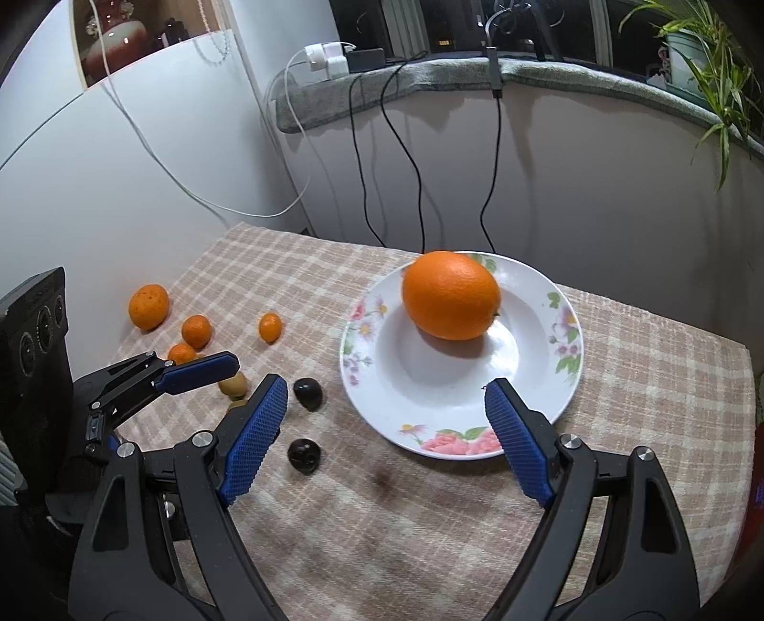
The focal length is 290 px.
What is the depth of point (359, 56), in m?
0.350
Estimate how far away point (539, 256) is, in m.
0.427
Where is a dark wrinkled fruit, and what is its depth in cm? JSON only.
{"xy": [303, 454], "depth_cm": 17.7}
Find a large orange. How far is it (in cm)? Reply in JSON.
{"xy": [452, 298], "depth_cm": 19.2}
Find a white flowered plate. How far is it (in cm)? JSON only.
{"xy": [415, 387], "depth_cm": 21.0}
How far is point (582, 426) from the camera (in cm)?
15.9
